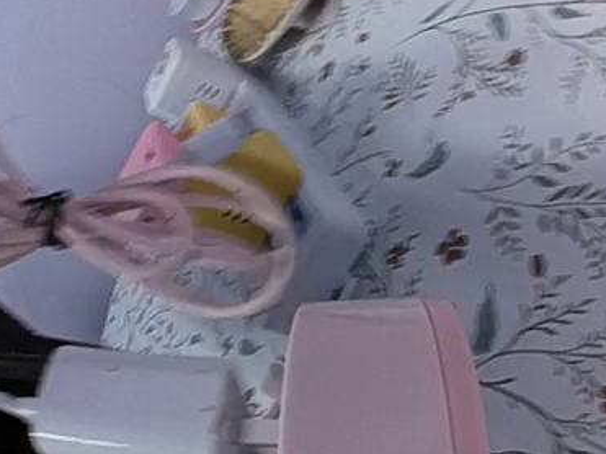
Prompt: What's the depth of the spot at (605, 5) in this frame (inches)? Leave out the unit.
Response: 7.9

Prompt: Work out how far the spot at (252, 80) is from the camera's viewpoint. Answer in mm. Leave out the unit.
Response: 442

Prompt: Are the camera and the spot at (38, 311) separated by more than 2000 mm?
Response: No.

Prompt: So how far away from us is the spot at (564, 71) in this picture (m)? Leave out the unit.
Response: 0.212

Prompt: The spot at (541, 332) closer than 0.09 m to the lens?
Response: No.

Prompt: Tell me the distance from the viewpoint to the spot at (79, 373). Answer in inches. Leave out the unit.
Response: 4.6

